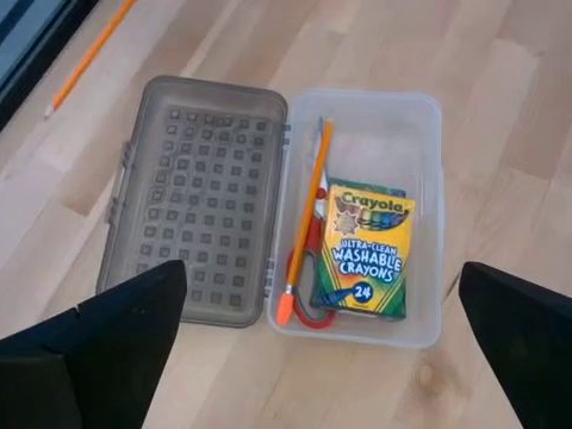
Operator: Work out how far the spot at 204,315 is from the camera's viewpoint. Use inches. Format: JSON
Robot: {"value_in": 13.2}
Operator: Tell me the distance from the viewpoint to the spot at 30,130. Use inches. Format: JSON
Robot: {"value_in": 16.1}
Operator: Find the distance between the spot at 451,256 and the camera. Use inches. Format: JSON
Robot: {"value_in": 13.2}
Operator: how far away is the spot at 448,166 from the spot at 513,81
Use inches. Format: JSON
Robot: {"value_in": 4.5}
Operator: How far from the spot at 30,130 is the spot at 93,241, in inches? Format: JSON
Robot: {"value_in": 5.9}
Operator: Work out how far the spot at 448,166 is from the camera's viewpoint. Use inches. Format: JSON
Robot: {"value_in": 14.2}
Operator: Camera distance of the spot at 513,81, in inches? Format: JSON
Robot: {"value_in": 14.9}
